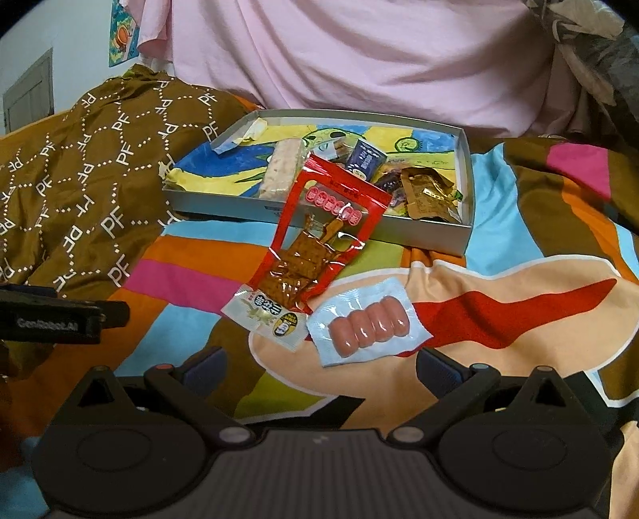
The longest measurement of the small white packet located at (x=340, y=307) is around 8.5 cm.
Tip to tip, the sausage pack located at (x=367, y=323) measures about 8.5 cm.
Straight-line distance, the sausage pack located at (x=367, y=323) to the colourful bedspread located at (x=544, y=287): 15.1 cm.
